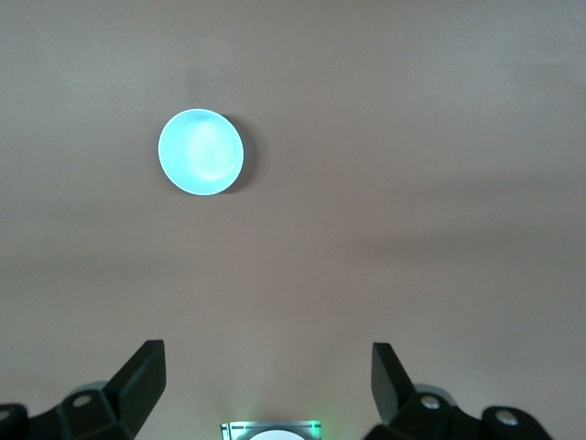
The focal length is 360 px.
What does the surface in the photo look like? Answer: A plain, smooth greyish-beige surface
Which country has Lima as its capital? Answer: Peru
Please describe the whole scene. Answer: A light blue, round bowl sits on a plain greyish surface, seen from above. Two black gripper fingers reach in from the lower corners. Between them at the bottom edge is part of a device with a pale round shape and a greenish glow.
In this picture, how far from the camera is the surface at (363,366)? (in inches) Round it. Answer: 26 in
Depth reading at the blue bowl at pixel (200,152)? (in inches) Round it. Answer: 21 in
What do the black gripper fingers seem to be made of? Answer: Probably black plastic or coated metal, with metal screws
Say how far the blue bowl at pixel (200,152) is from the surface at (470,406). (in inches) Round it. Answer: 27 in
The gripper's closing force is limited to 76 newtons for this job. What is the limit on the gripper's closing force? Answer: 76 newtons
